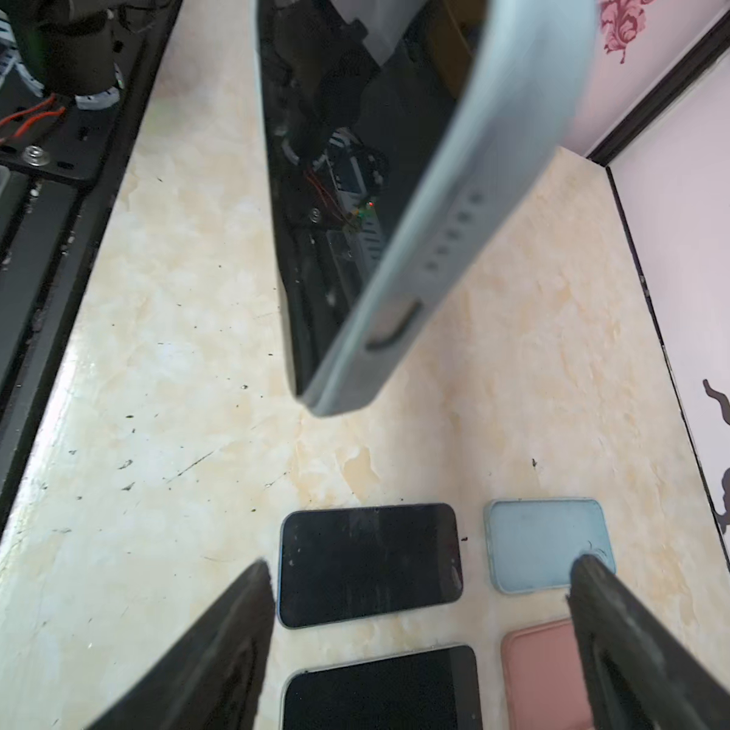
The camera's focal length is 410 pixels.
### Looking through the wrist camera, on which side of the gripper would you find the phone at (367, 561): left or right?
left

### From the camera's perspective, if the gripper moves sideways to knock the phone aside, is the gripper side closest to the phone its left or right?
left

